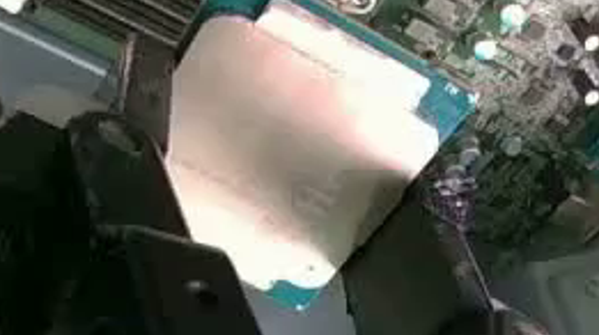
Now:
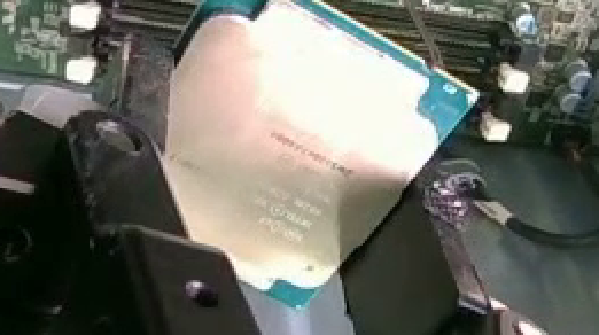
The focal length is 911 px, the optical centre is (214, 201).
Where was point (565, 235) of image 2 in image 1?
hidden
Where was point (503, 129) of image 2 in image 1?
hidden
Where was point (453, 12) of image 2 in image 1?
hidden
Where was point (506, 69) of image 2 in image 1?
hidden
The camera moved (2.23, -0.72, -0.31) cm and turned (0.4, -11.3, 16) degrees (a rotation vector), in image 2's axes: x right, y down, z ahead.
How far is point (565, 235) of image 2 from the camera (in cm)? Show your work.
Same point in image 1: hidden, so can't triangulate
Depth by eye: about 30.0 cm
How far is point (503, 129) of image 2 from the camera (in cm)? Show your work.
Same point in image 1: hidden, so can't triangulate
Depth by eye: about 31.7 cm
